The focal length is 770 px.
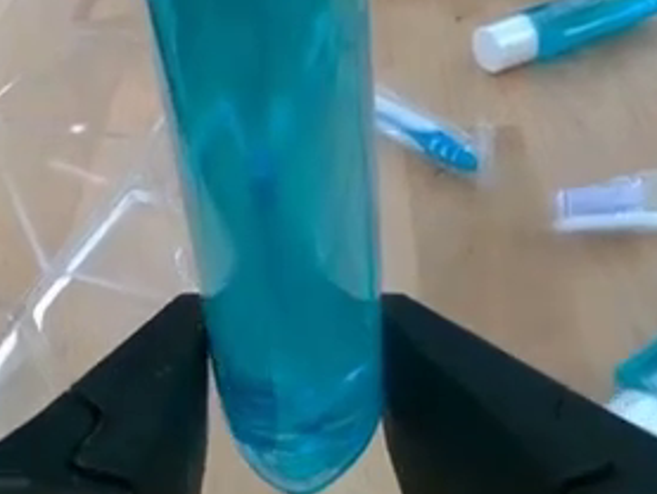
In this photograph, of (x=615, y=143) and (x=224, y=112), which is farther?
(x=615, y=143)

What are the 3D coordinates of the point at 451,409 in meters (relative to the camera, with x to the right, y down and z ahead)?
(0.012, 0.016, 0.082)

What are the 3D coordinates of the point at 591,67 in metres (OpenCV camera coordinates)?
(0.118, -0.082, 0.362)

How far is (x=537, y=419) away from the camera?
0.238ft

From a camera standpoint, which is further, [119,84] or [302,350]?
[119,84]

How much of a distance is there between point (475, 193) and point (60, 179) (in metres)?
0.179

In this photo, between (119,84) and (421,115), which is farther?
(119,84)

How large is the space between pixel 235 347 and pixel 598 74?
12.20 inches

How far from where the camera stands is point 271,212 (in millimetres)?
82

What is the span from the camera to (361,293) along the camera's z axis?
9.2cm

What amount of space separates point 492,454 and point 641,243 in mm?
234

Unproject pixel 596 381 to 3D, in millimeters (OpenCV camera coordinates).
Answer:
(80, 40, 250)

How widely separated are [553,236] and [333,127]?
226 millimetres

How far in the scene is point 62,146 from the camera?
350mm

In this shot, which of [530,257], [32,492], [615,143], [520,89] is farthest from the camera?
[520,89]

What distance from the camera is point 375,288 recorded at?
9.6 cm

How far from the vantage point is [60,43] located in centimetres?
41.6

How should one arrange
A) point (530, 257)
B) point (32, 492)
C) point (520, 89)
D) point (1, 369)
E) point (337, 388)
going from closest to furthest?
point (32, 492)
point (337, 388)
point (1, 369)
point (530, 257)
point (520, 89)

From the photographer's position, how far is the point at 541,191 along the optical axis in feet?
1.012

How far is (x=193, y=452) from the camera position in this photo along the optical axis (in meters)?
0.089

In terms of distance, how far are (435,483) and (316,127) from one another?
4.1 cm

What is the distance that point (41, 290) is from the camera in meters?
0.287
